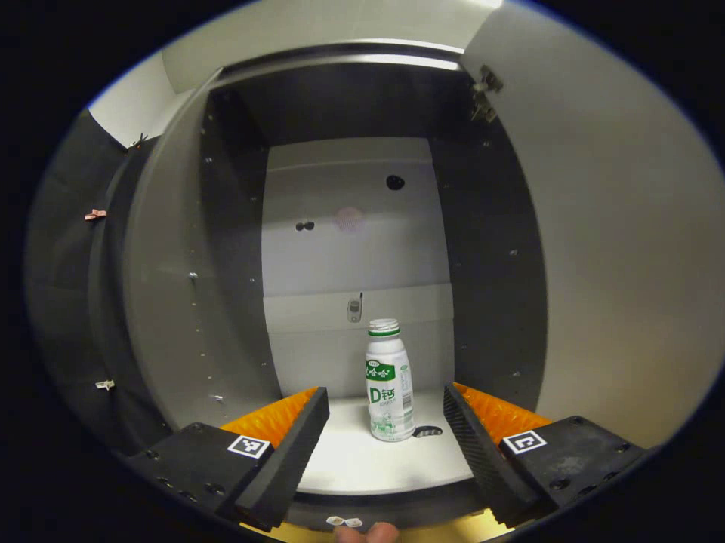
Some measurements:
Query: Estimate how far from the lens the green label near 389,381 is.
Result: About 27 cm from the camera.
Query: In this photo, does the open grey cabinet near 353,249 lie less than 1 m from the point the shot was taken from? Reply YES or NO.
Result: YES
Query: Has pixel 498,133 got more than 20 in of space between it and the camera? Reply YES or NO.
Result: NO
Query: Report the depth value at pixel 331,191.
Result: It's about 46 cm away.
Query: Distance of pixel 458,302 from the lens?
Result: 40 cm.
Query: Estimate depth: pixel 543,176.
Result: Depth: 15 cm.
